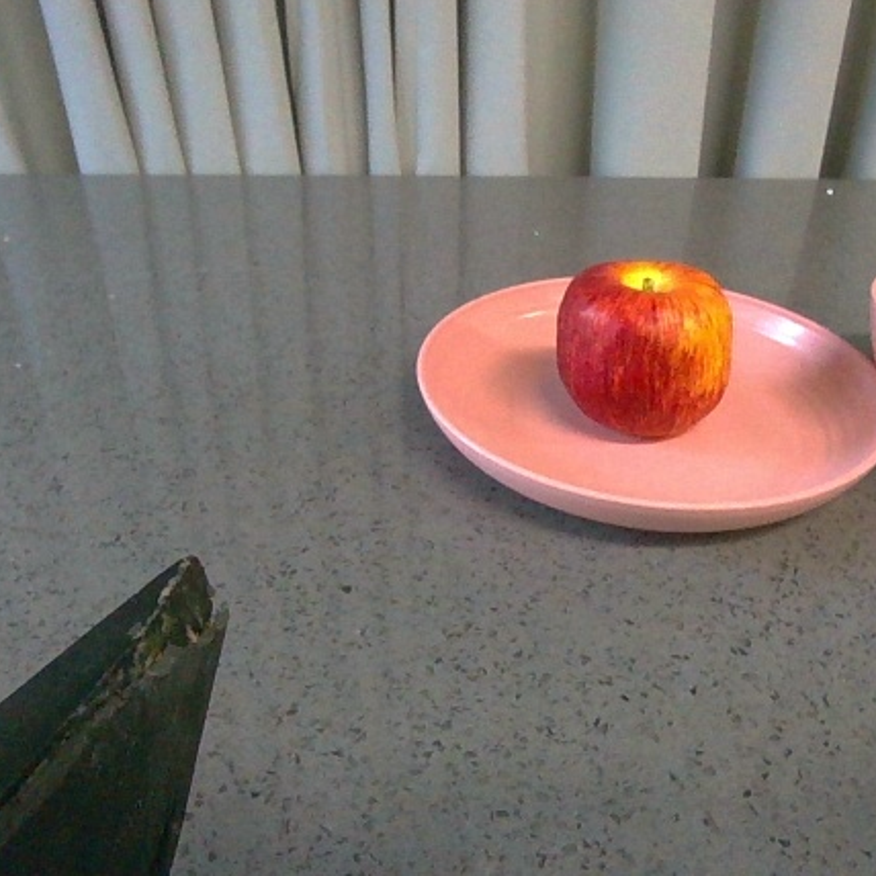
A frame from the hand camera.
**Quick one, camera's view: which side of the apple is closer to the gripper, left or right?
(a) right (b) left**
b

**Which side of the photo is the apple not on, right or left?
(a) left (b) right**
a

